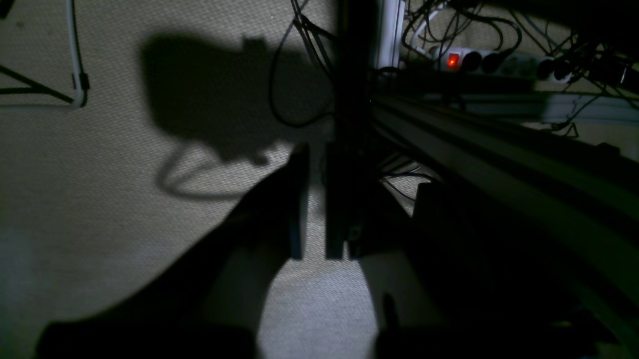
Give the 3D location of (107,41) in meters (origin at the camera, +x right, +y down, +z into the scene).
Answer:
(-0.392, -0.256, 0.483)

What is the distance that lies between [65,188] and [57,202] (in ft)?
0.137

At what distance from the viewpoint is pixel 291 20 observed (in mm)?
487

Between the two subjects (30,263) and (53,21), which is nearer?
(53,21)

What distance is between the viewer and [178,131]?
1.799 ft

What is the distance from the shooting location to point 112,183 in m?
0.581

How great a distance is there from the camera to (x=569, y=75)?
50.3 cm

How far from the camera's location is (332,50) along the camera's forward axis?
1.657ft

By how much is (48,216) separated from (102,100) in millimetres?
314

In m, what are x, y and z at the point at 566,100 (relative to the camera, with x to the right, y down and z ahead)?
(0.451, -0.153, 0.499)

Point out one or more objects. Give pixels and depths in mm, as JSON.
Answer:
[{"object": "power strip", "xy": [479, 60], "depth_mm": 478}]

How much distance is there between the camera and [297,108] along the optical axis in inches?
21.49

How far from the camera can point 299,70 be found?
1.707ft

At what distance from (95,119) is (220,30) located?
1.014ft

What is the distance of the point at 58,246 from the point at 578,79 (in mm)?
1170

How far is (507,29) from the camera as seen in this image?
47.3 centimetres

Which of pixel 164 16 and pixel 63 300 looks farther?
pixel 63 300
